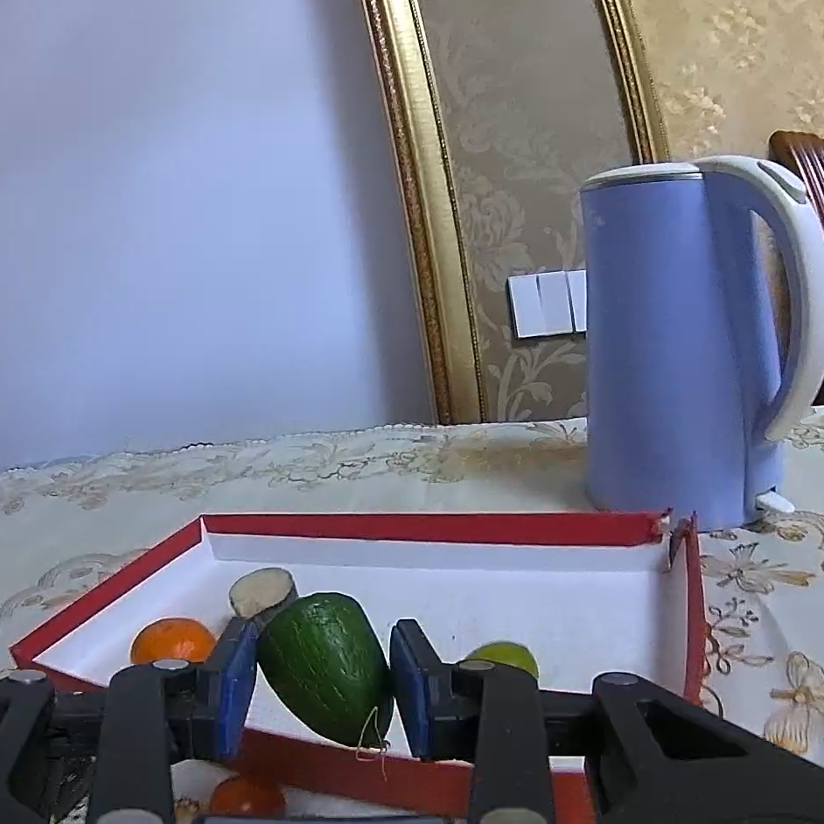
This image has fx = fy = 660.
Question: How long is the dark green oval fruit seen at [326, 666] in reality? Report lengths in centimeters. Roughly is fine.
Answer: 3 centimeters

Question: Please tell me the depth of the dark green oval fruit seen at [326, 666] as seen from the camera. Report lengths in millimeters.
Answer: 125 millimeters

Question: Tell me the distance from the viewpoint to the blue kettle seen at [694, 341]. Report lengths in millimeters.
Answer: 342 millimeters

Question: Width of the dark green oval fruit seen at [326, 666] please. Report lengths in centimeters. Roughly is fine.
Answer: 2 centimeters

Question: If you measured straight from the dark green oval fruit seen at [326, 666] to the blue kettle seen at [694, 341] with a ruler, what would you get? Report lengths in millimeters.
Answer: 333 millimeters

